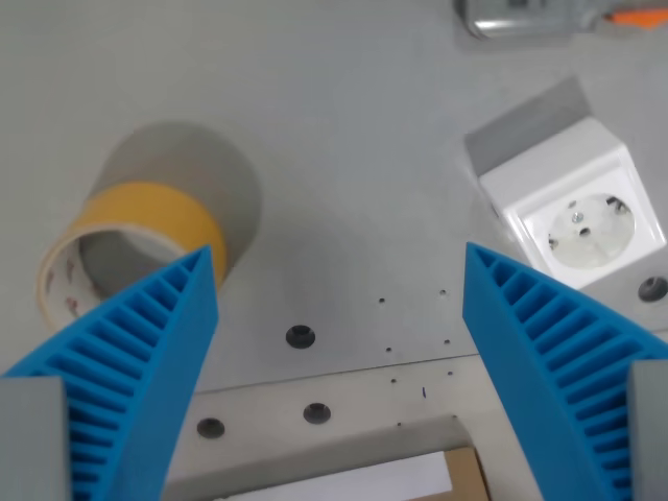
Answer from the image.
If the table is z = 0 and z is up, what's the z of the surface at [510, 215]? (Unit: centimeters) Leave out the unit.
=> 4.8
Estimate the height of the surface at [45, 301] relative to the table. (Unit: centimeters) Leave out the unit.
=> 4.9
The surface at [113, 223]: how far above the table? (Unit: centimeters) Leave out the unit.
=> 4.7
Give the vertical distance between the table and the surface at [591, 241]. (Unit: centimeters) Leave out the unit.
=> 3.7
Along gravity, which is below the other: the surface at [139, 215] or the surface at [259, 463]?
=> surface at [259, 463]
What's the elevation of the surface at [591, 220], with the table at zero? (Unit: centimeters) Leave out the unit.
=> 3.3
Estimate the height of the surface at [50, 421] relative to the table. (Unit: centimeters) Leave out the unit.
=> 25.0
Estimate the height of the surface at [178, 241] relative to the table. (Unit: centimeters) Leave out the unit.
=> 4.7
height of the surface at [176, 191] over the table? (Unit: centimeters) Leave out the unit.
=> 0.0
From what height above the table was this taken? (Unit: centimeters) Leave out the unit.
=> 32.0
